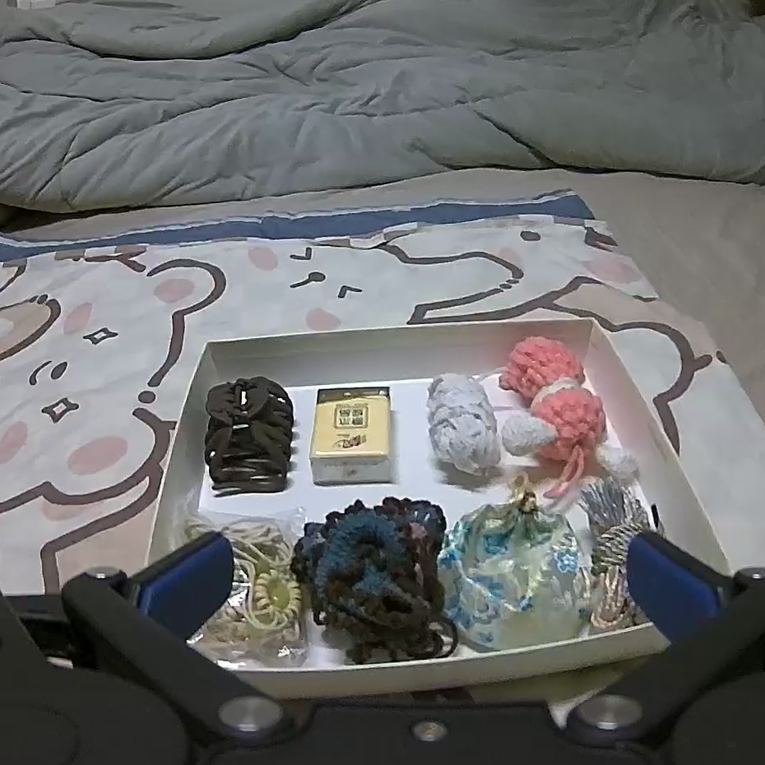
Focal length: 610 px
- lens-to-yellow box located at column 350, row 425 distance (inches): 16
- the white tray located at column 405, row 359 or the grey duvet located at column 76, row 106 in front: white tray
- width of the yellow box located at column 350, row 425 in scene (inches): 2
